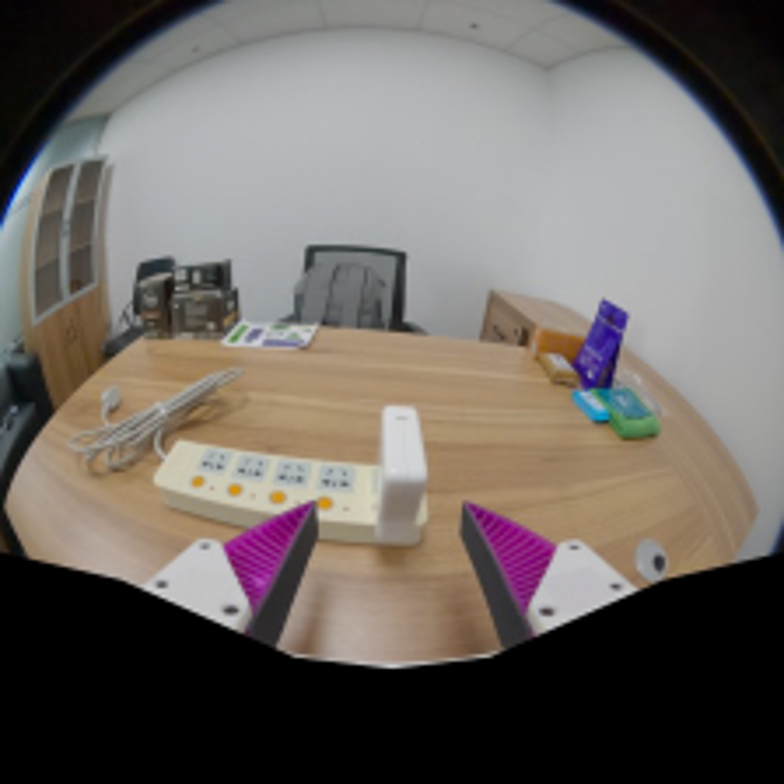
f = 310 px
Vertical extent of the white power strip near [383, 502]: 11.5cm
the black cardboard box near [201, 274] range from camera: 50.4cm
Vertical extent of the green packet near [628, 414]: 3.3cm
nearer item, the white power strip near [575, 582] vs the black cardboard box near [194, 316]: The white power strip
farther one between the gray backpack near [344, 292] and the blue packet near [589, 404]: The gray backpack
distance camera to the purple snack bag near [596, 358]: 54.5cm
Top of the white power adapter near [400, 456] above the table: 11.5cm
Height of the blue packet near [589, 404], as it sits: 2.2cm
